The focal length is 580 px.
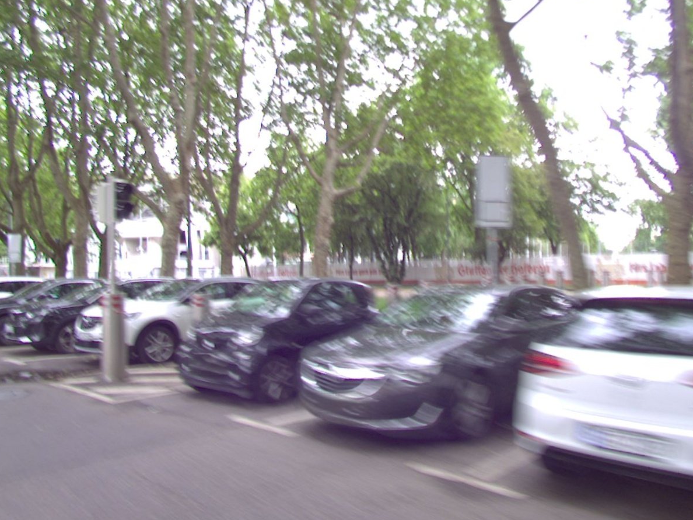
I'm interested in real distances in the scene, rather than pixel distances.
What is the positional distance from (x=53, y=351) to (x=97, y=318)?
3.51 feet

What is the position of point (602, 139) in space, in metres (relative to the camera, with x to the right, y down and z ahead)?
(19.73, -9.00, 44.10)

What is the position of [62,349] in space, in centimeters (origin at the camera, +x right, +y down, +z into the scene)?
(-509, 157, 1067)

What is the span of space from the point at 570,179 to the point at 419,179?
107 feet

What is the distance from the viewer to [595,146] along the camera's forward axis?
45452mm

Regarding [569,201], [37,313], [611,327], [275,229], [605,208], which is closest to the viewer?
[611,327]

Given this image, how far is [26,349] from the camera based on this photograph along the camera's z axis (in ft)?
34.7

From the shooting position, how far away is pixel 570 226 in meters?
9.64

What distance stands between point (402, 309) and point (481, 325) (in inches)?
36.4

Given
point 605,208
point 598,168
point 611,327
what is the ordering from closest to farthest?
point 611,327
point 598,168
point 605,208

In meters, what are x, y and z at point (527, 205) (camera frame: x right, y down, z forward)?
(12.32, -3.64, 39.10)

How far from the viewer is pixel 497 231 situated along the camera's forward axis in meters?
39.6

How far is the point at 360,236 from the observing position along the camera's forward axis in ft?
184

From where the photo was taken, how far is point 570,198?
960cm

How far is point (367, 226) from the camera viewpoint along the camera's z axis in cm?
4855

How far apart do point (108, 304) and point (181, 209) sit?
949 cm

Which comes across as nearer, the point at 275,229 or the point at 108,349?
the point at 108,349

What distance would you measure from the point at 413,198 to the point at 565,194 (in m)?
38.4

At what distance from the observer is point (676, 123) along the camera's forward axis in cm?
1426

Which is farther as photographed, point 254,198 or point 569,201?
point 254,198

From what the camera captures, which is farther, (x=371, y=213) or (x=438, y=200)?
(x=438, y=200)

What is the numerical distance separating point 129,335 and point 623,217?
1736 inches

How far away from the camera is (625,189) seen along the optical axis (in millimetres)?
46363
